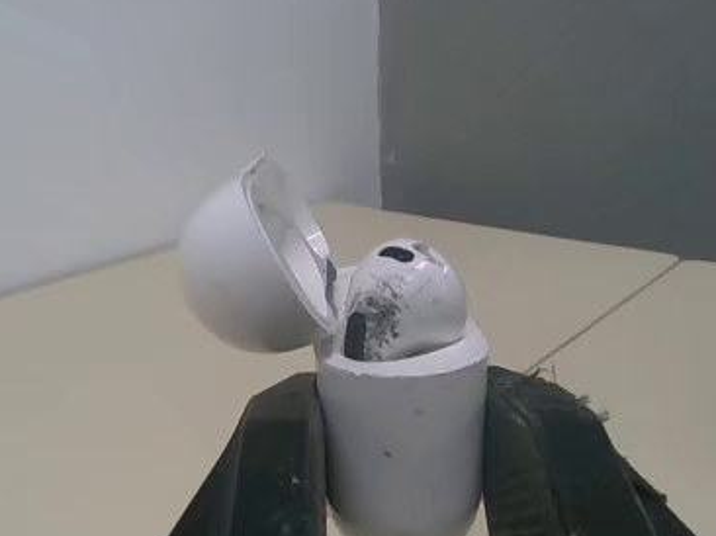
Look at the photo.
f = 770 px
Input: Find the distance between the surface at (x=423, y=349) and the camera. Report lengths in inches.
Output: 3.2 in.
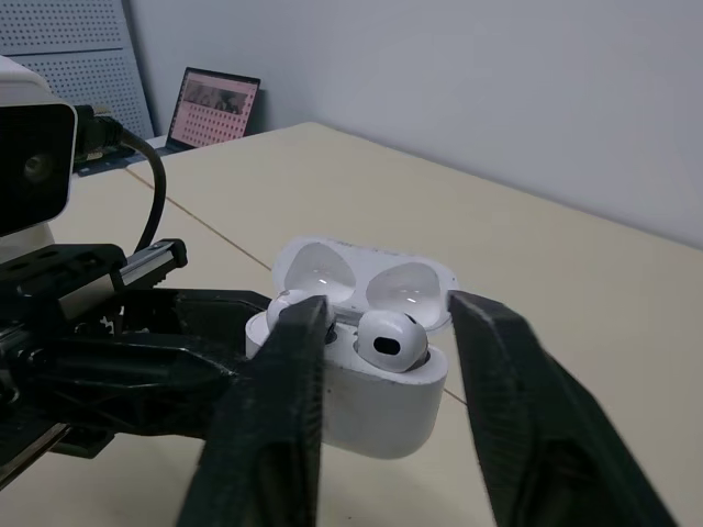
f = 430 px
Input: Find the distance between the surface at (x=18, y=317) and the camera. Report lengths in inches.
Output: 4.1 in.
